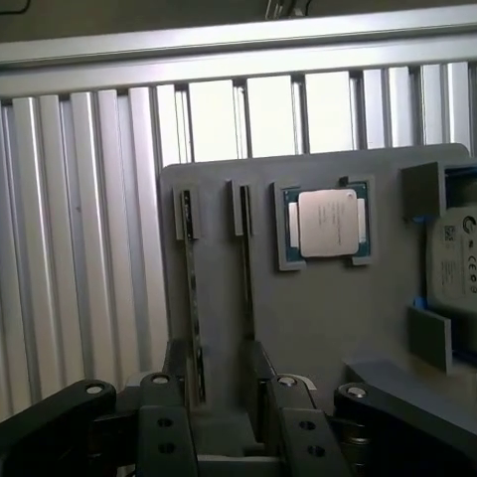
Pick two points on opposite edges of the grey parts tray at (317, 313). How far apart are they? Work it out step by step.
Physical span ≈ 17.4 cm
Edges: (167, 292), (422, 274)
Span in pixels = √((422 − 167)² + (292 − 274)²) = 256 px
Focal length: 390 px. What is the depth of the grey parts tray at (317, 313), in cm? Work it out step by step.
Depth = focal length × physical span / span in pixels = 390 × 17.4 / 256 = 26.5 cm
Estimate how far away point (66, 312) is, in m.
0.276
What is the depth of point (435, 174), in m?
0.224
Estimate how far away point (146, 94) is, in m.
0.268
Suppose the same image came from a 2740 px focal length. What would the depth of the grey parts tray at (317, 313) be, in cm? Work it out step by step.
Depth = focal length × physical span / span in pixels = 2740 × 17.4 / 256 = 186.2 cm
